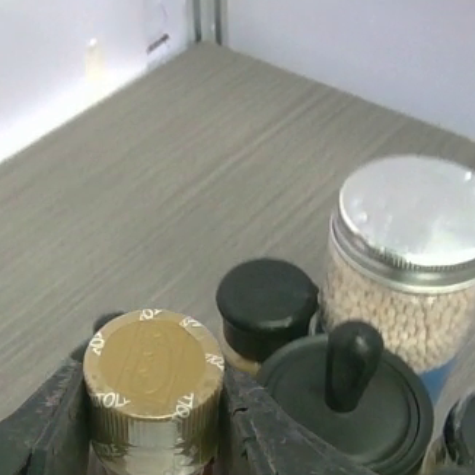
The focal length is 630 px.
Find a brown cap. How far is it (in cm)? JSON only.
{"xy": [153, 376], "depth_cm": 12.1}
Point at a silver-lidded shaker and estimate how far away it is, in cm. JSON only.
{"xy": [417, 258], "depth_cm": 20.4}
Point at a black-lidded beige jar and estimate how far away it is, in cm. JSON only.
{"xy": [344, 397], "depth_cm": 20.2}
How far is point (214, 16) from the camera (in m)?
0.613
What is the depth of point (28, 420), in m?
0.106
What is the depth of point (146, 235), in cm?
43.9
